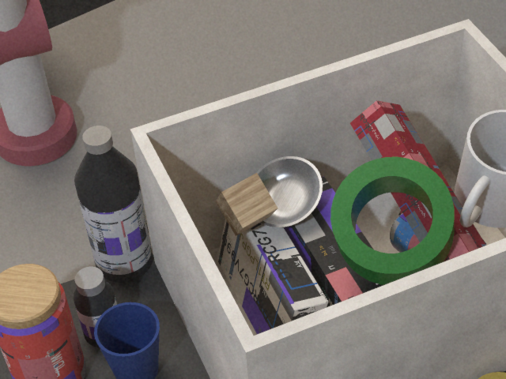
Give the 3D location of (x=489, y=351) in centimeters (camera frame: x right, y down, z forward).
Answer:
(24.0, 16.5, 104.7)

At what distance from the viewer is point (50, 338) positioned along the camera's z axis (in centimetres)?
101.3

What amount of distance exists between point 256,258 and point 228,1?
0.586 m

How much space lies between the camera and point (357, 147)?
1202 mm

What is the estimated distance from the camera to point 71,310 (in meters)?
1.174

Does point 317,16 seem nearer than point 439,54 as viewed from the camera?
No

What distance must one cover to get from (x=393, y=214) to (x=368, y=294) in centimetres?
36.0

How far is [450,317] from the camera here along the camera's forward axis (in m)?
0.966

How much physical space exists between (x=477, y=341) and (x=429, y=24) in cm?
61.4

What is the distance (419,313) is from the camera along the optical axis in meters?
0.938

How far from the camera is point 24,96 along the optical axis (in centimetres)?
127.4

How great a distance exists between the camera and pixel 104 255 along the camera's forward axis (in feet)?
3.821

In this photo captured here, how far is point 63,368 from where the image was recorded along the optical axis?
1056mm

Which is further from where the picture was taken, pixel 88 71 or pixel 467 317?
pixel 88 71

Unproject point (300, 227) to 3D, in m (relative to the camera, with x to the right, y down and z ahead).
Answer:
(0.051, 0.040, 1.104)

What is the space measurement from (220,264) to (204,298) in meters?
0.222

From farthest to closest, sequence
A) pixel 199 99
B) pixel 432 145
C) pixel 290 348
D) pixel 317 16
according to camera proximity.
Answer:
pixel 317 16
pixel 199 99
pixel 432 145
pixel 290 348
